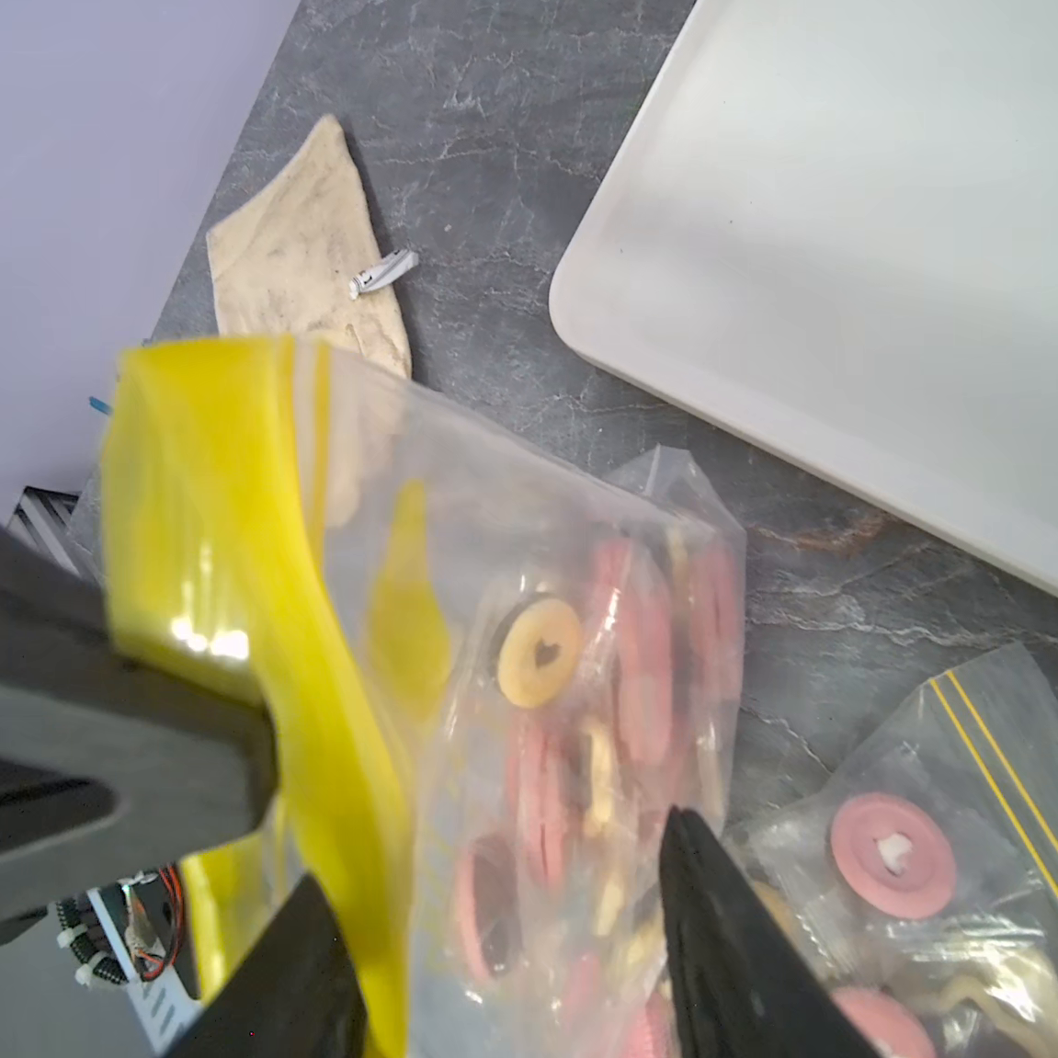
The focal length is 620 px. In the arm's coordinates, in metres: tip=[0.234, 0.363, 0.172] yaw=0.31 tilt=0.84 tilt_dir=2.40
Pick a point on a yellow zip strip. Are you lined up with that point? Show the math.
Yellow zip strip: pixel (949, 673)
Spot straight below the gripper: (725, 745)
Gap right in the image ~ 0.072 m
Gap up in the image ~ 0.025 m
Image right, in the arm's axes = (cos(yaw), sin(yaw)) = (cos(0.31), sin(0.31)) = (0.952, 0.305)
Image up, in the arm's axes = (-sin(yaw), cos(yaw)) = (-0.305, 0.952)
Move = gap right * image right + gap up * image up = 0.072 * (0.952, 0.305) + 0.025 * (-0.305, 0.952) = (0.061, 0.046) m
Target = tip + move = (0.234, 0.363) + (0.061, 0.046) = (0.295, 0.409) m
Distance to move = sqrt(0.061**2 + 0.046**2) = 0.076 m
Lined up (within 0.02 m)? 0.076 >= 0.02, so no
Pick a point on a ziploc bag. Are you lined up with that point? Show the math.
Ziploc bag: pixel (974, 911)
Spot straight below the gripper: (725, 745)
Gap right in the image ~ 0.068 m
Gap up in the image ~ -0.036 m
Image right, in the arm's axes = (cos(yaw), sin(yaw)) = (cos(0.31), sin(0.31)) = (0.952, 0.305)
Image up, in the arm's axes = (-sin(yaw), cos(yaw)) = (-0.305, 0.952)
Move = gap right * image right + gap up * image up = 0.068 * (0.952, 0.305) + (-0.036) * (-0.305, 0.952) = (0.076, -0.014) m
Target = tip + move = (0.234, 0.363) + (0.076, -0.014) = (0.310, 0.349) m
Distance to move = sqrt(0.076**2 + (-0.014)**2) = 0.077 m
Lined up (within 0.02 m)? 0.077 >= 0.02, so no
